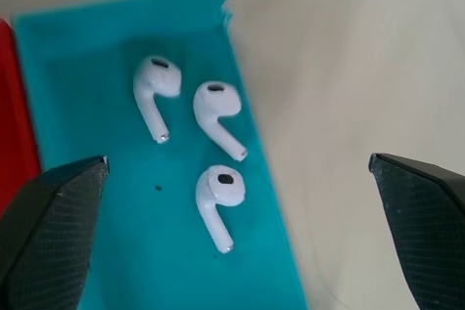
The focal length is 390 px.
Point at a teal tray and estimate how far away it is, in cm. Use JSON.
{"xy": [169, 294], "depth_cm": 15.4}
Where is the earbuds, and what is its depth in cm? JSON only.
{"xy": [209, 132], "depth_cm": 16.3}
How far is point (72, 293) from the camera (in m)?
0.08
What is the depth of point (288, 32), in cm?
18.7
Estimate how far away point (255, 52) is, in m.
0.18
